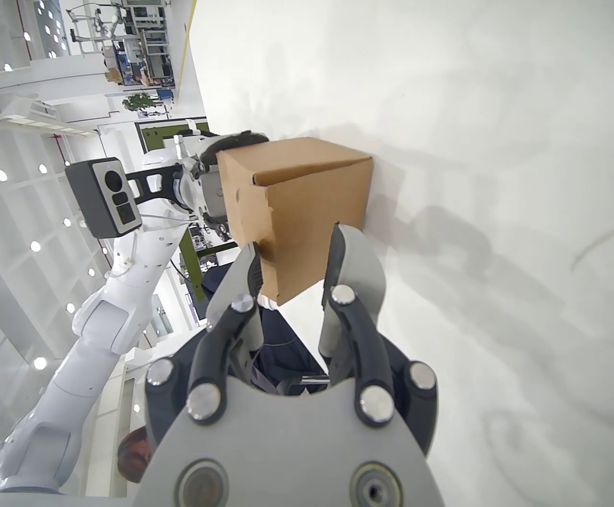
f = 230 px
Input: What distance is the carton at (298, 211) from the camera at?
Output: Roughly 12.5 centimeters.
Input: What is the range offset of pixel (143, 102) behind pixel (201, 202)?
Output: Roughly 409.1 centimeters.
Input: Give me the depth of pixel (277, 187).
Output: Roughly 11.2 centimeters.
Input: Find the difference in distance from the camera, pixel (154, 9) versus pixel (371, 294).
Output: Roughly 320.1 centimeters.
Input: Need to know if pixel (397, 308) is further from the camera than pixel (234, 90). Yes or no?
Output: No.
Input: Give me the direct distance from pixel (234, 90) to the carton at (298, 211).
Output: Roughly 29.3 centimeters.
